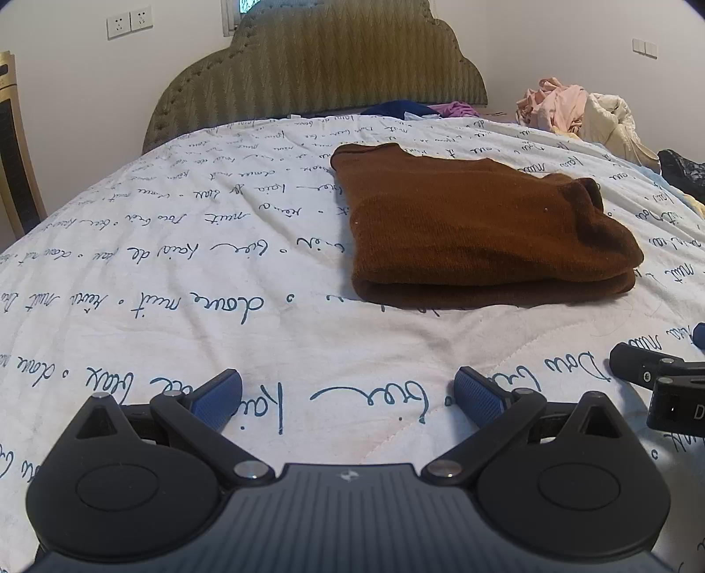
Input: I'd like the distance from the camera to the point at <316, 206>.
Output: 11.8 inches
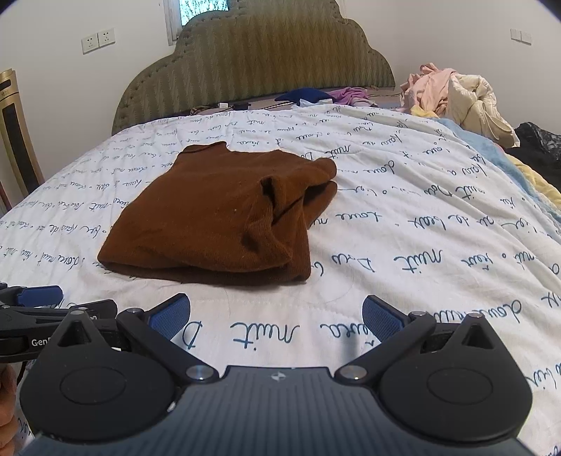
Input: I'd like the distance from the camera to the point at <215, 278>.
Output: 8.2 inches
